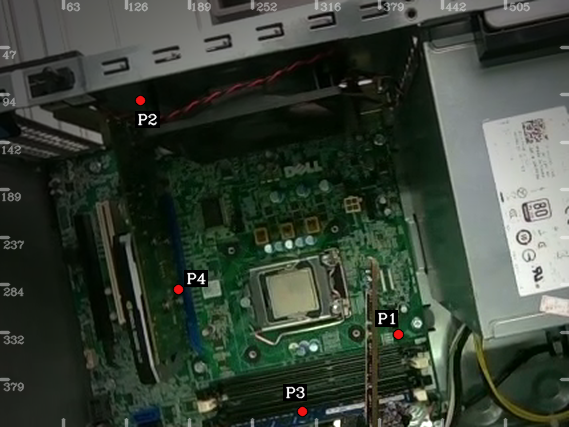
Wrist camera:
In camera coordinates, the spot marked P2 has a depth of 24.3 cm.
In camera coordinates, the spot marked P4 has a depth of 36.2 cm.
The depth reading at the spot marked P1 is 36.1 cm.
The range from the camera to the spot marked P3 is 35.8 cm.
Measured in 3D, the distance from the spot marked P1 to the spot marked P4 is 15.4 cm.
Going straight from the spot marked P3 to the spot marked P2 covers 23.2 cm.
